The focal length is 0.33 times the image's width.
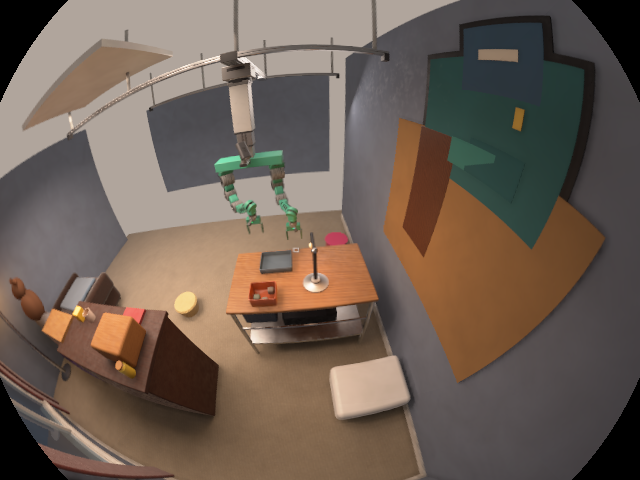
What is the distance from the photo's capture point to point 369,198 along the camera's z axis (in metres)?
2.186

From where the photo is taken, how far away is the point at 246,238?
11.023 ft

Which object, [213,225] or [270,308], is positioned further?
[213,225]

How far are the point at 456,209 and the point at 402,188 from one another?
0.589 meters

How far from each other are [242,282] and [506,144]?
179.5 centimetres

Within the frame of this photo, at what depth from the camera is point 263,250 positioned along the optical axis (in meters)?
3.119

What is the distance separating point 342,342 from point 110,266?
458.6 cm

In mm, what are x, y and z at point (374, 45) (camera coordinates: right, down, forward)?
(372, -1329, 961)

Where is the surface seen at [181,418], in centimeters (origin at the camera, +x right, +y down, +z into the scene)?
(-133.3, 171.9, 117.2)

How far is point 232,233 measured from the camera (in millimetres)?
3480

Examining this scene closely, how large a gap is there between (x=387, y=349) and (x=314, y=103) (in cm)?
532.0

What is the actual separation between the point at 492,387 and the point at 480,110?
3.903ft

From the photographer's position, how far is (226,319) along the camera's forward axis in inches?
85.09

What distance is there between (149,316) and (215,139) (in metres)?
5.126

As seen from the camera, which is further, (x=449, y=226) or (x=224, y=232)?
(x=224, y=232)

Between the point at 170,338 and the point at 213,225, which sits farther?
the point at 213,225

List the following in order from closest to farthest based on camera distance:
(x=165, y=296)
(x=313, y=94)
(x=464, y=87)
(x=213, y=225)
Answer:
(x=464, y=87) < (x=165, y=296) < (x=213, y=225) < (x=313, y=94)

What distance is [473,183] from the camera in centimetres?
71.4

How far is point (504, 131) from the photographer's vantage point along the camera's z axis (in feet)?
1.566

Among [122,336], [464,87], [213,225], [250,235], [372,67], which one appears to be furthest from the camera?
[213,225]

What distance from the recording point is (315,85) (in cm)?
420.7

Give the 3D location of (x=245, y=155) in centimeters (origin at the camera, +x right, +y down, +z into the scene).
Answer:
(-54.7, -62.0, 138.9)

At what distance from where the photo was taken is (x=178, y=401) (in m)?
0.902
